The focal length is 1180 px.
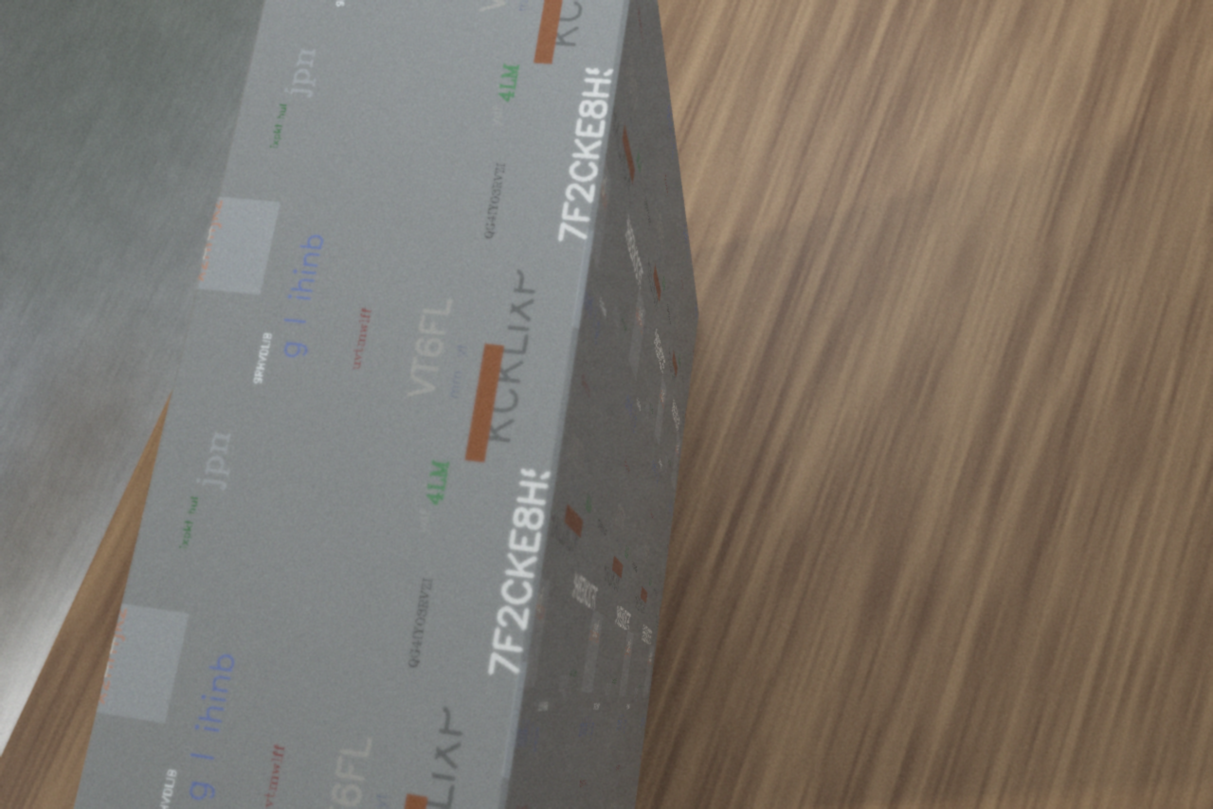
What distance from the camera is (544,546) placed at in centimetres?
16.9

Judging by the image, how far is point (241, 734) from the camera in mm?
166

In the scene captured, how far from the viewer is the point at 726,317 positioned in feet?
1.296

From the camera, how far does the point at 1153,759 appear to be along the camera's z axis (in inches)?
13.62

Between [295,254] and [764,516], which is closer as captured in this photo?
[295,254]

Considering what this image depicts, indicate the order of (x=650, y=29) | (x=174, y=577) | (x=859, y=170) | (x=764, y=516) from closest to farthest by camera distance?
1. (x=174, y=577)
2. (x=650, y=29)
3. (x=764, y=516)
4. (x=859, y=170)

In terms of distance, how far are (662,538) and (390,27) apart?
7.78 inches

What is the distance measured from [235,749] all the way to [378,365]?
5.9 cm

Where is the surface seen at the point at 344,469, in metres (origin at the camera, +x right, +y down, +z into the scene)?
(-0.039, 0.010, 0.174)

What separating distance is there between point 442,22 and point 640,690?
206 millimetres

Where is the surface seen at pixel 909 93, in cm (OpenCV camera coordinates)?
(10.5, -10.8, 40.7)

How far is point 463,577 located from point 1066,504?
10.14 inches

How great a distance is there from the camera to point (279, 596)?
0.560 feet

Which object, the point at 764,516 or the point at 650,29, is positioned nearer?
the point at 650,29

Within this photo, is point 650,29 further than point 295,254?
Yes

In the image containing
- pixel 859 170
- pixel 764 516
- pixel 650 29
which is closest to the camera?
pixel 650 29

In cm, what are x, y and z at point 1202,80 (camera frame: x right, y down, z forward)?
(20.1, -10.9, 39.6)

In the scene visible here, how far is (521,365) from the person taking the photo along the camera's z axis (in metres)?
0.175

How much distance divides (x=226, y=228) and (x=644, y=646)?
19.0cm

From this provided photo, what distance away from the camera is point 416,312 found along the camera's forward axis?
0.588ft

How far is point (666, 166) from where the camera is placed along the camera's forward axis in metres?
0.262

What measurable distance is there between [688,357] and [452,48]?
0.640 feet

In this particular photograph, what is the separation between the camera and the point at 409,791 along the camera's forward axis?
0.162 m
